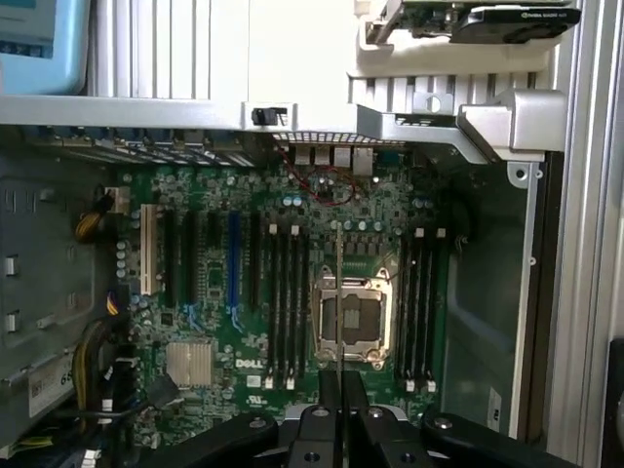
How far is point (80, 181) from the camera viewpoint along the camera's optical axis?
0.327 metres

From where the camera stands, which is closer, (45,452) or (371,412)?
(371,412)

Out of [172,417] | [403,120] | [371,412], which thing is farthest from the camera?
[172,417]

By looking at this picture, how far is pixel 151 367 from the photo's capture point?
1.267 ft

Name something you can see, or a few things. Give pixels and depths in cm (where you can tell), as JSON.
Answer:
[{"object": "ram", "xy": [340, 292]}, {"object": "square silver processor socket", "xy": [352, 317], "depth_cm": 38.1}]

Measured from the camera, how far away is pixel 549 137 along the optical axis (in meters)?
0.217

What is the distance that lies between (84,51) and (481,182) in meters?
0.376

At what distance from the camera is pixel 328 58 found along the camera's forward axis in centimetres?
37.7

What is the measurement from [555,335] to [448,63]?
301 millimetres

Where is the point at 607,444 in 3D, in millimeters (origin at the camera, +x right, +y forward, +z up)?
(320, 410, -222)

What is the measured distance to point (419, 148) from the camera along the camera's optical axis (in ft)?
1.069

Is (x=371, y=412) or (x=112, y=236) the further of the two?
(x=112, y=236)

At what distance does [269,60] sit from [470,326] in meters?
0.311

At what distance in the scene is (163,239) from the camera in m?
0.376

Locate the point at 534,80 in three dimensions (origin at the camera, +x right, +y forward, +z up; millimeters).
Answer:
(223, 378, 158)

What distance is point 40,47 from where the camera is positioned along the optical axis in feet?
1.140

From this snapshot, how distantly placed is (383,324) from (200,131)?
24.7 centimetres

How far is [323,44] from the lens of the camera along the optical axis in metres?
0.376
